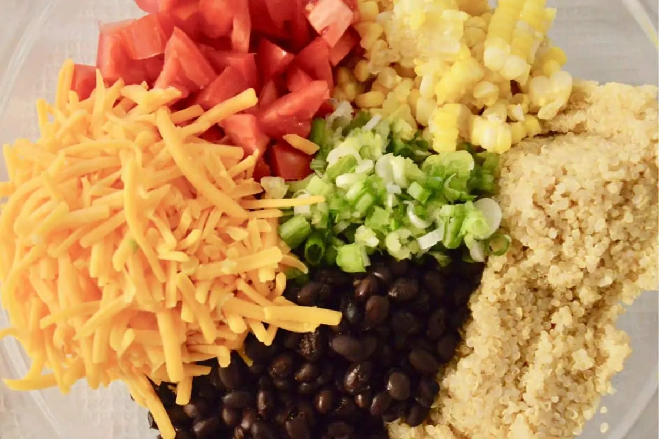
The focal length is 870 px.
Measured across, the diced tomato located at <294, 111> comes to 0.014 m.
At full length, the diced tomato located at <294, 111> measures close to 0.024 m.
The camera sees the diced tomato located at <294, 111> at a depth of 0.274 m.
